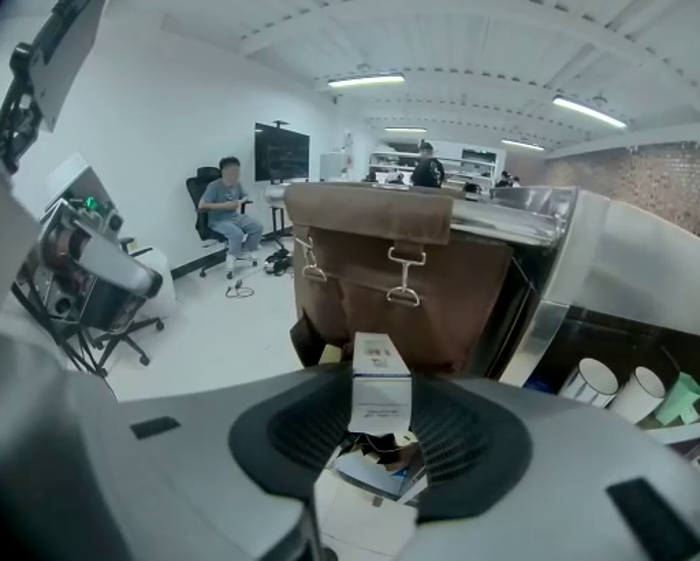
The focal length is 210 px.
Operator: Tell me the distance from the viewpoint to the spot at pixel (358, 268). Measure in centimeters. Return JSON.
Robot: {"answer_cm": 21.8}
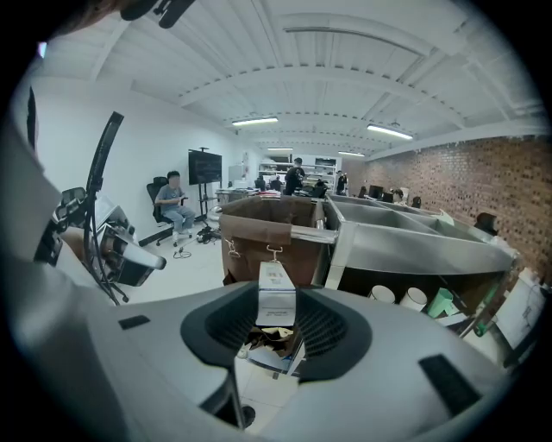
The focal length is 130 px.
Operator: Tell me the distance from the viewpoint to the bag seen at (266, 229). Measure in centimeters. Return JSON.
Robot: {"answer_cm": 24.0}
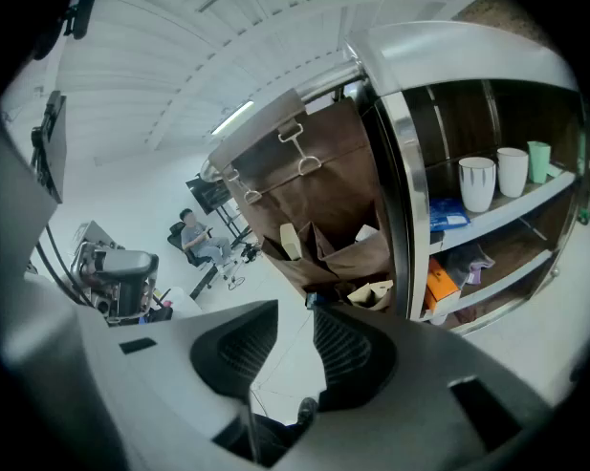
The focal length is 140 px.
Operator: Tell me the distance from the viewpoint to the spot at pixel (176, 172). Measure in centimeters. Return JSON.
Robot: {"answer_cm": 245.9}
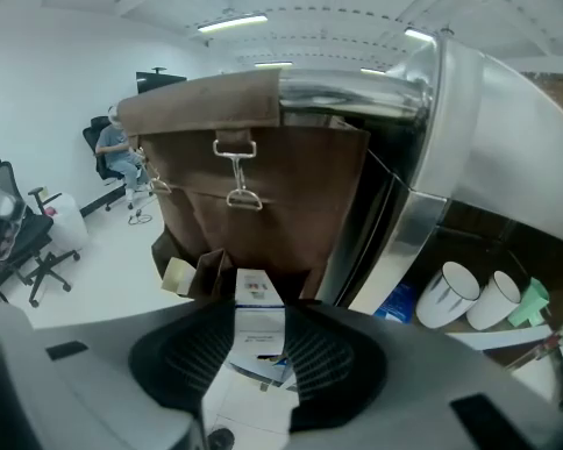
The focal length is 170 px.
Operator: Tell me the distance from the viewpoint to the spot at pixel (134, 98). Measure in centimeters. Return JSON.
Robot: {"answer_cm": 9.9}
